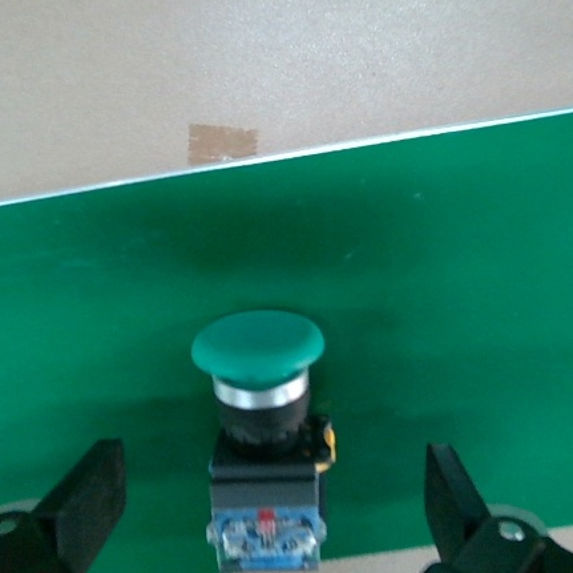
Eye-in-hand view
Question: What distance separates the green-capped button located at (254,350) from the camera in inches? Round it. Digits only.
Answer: 6

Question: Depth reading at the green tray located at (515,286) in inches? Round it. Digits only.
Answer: 6

